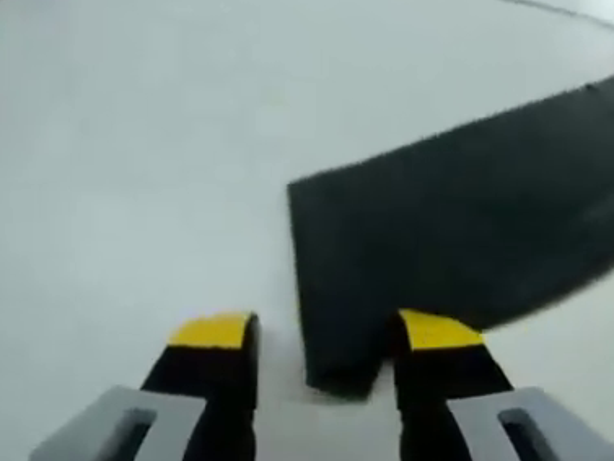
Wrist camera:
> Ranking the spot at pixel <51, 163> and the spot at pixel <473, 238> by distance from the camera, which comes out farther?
The spot at pixel <51, 163>.
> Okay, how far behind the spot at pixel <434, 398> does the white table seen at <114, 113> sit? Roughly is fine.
0.14 m.
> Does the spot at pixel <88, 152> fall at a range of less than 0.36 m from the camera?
Yes.
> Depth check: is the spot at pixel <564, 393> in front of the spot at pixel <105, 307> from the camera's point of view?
Yes.
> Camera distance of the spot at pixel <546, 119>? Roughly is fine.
0.17 m.
